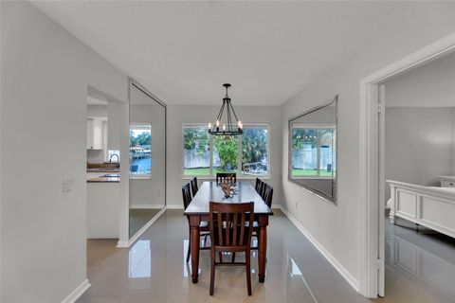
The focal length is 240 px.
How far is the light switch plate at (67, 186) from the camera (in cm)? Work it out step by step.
Opposite edges: (67, 178), (67, 192)
Physical size ≈ 13.1 cm
Apparent size = 192 - 178 = 14 px
Depth = focal length * physical size / apparent size = 240 * 13.1 / 14 = 224.6 cm
